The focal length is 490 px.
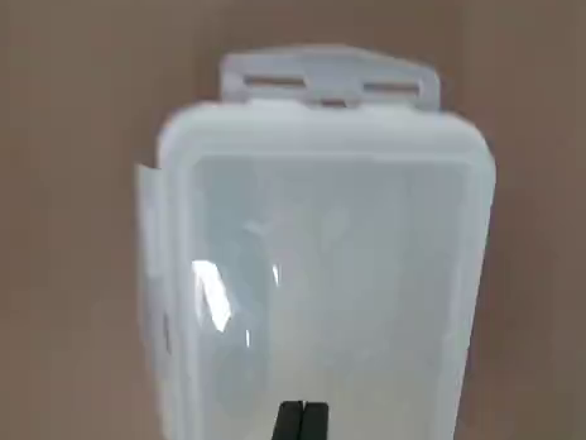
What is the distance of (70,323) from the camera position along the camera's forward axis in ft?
1.200

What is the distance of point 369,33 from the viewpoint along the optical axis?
1.027 feet

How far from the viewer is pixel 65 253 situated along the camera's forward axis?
35.0cm

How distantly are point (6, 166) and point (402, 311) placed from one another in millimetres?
267

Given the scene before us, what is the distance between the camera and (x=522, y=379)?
15.42 inches

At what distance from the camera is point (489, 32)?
313mm

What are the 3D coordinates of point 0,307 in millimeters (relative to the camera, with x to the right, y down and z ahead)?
(-207, 63, 361)

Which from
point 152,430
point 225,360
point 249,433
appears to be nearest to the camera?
point 225,360

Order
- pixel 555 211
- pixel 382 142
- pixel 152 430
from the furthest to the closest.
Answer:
pixel 152 430, pixel 555 211, pixel 382 142

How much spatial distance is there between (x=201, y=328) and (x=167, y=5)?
0.194 m

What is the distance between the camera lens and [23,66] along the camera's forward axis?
1.035 feet

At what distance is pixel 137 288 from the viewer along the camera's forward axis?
35.9 cm

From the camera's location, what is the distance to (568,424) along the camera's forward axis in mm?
407

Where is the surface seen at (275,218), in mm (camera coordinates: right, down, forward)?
(-10, -1, 299)

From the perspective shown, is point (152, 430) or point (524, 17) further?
point (152, 430)

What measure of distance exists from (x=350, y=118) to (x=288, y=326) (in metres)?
0.158

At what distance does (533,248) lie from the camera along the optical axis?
1.172ft

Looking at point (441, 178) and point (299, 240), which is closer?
point (441, 178)

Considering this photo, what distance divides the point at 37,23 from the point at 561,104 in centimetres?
33.7

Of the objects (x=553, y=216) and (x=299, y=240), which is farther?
(x=553, y=216)

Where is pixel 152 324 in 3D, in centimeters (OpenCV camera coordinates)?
(-10.4, 7.8, 36.8)

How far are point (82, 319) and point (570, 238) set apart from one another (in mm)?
369

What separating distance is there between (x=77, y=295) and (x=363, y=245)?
213 millimetres
